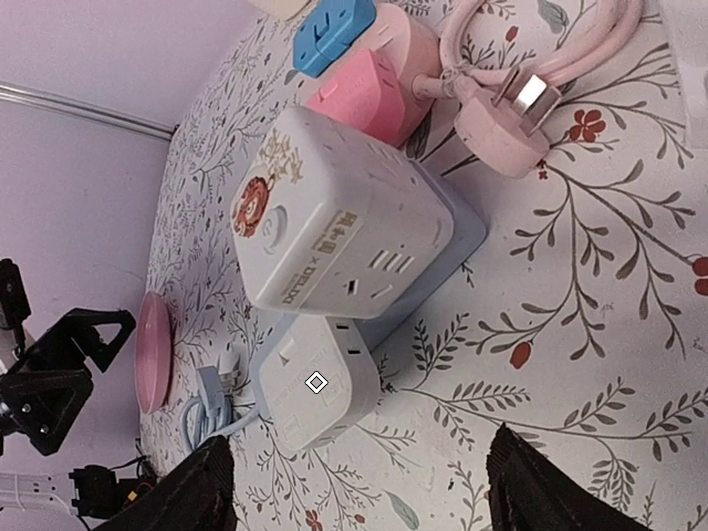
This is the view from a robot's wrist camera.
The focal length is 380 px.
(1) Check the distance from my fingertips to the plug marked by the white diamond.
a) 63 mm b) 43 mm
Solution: a) 63 mm
